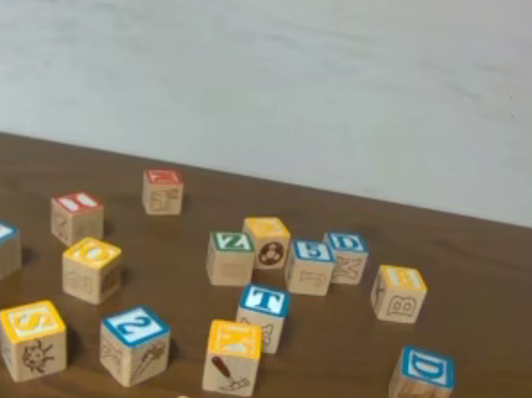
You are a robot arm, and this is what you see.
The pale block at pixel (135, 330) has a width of 3.9 cm.
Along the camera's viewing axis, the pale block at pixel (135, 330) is 32.9 cm out.
